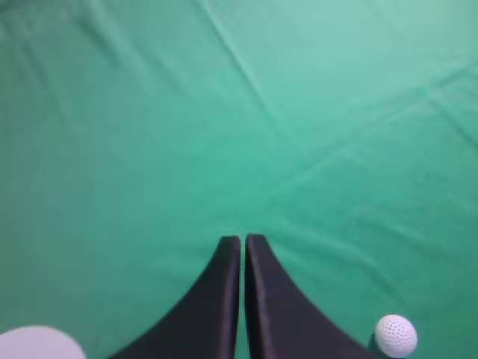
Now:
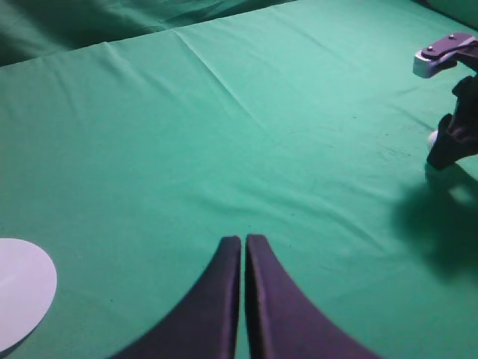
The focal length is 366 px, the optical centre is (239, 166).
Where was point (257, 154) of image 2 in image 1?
[285, 184]
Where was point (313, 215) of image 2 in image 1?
[344, 268]
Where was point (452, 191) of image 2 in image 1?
out of view
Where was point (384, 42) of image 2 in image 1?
out of view
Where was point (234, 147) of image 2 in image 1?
[259, 174]
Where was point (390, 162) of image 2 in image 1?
[426, 194]
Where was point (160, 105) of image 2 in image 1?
[169, 106]
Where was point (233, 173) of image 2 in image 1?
[260, 213]
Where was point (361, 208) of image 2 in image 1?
[391, 257]
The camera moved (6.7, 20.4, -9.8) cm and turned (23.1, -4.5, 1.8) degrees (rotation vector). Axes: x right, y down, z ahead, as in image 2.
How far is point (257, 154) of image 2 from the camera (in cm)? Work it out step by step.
Same point in image 1: (285, 184)
Lens distortion: small
With the camera's turn undone = (285, 184) rotated by (-23.1, 4.5, -1.8) degrees = (325, 343)
Disparity in y = 343 - 154 = 189 px
Pixels from centre = 343 - 166 = 177 px
Depth = (focal length × move down - pixels from centre × move ahead) / disparity = (366 × 20.4 - 177 × (-9.8)) / 189 = (7466.4 - (-1734.6)) / 189 = 9201 / 189 = 48.7 cm
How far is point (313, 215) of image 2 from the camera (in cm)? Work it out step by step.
Same point in image 1: (344, 268)
Lens distortion: small
With the camera's turn undone = (344, 268) rotated by (-23.1, 4.5, -1.8) degrees = (412, 461)
Disparity in y = 461 - 215 = 246 px
Pixels from centre = 461 - 166 = 295 px
Depth = (focal length × move down - pixels from centre × move ahead) / disparity = (366 × 20.4 - 295 × (-9.8)) / 246 = (7466.4 - (-2891)) / 246 = 10357.4 / 246 = 42.1 cm
